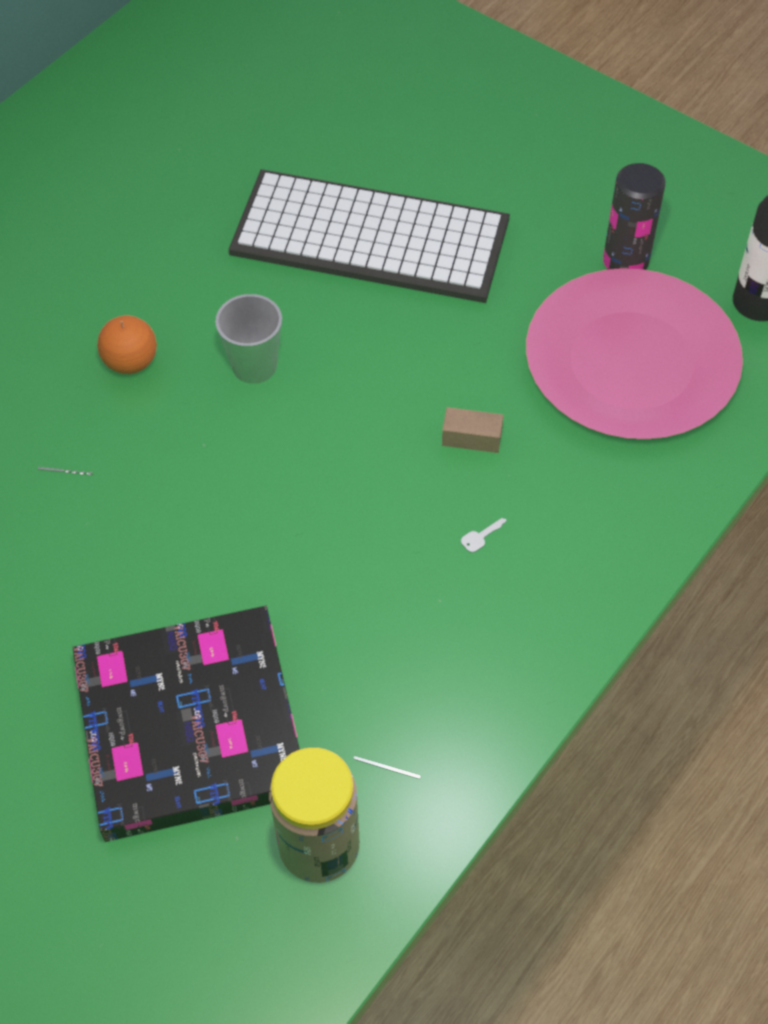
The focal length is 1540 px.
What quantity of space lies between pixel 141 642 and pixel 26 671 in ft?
0.391

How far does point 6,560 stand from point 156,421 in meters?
0.220

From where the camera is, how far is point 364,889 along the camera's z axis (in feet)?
4.503

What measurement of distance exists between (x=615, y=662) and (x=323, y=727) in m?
0.289

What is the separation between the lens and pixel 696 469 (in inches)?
63.38

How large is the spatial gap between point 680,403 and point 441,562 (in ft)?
1.054

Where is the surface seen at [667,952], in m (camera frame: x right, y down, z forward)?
(0.410, 0.637, 2.234)

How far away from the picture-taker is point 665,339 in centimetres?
169.7

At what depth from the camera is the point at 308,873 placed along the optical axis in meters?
1.352

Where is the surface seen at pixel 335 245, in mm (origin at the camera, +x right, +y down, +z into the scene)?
(-55, -303, 1756)

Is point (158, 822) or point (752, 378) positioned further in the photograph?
point (752, 378)

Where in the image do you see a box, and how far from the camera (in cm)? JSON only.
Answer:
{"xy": [184, 721], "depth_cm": 142.8}

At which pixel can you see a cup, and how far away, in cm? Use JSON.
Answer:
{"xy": [248, 328], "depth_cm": 167.1}

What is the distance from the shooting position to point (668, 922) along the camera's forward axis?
7.406 feet

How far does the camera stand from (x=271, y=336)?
5.273 feet

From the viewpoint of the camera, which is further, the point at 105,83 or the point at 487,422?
the point at 105,83

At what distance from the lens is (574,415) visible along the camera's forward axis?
1.624 m

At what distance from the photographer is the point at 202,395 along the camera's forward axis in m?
1.666
